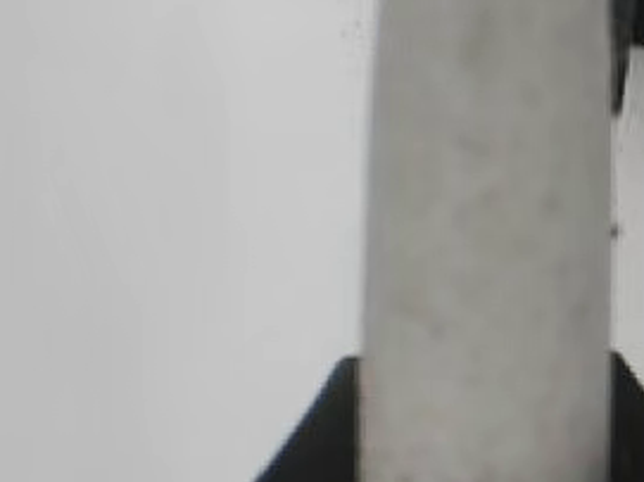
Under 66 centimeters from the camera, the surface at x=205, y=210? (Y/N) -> Y
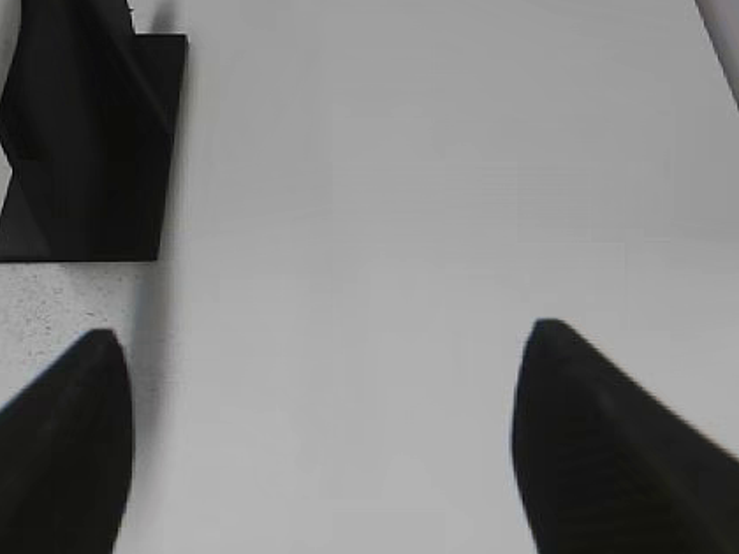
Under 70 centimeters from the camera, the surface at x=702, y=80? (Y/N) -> Y
